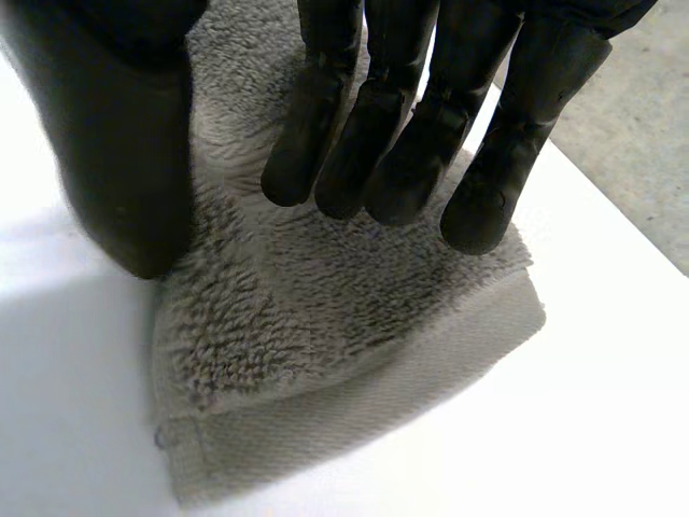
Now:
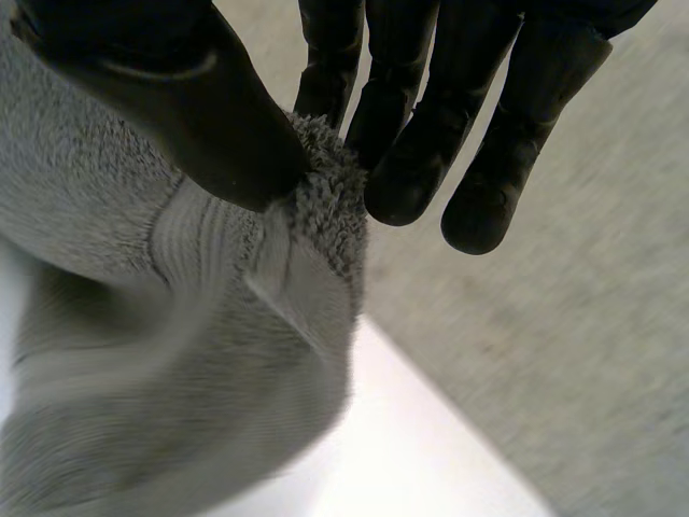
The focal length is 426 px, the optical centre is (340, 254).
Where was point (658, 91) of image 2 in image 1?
out of view
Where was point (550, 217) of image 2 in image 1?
out of view
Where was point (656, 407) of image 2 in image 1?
out of view
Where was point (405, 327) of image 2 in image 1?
[607, 154]
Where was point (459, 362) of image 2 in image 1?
[682, 196]
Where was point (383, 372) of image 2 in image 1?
[585, 195]
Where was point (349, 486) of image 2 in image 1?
[588, 275]
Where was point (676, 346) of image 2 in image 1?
out of view
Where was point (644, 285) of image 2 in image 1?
out of view
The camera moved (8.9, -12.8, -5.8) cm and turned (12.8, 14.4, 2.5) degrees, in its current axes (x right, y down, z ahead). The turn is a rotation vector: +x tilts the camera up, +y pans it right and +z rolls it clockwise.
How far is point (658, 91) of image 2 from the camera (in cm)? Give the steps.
Same point in image 1: out of view, so can't triangulate
Estimated depth ≈ 53.8 cm
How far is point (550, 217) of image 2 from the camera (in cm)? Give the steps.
Same point in image 1: out of view, so can't triangulate
Estimated depth ≈ 59.5 cm
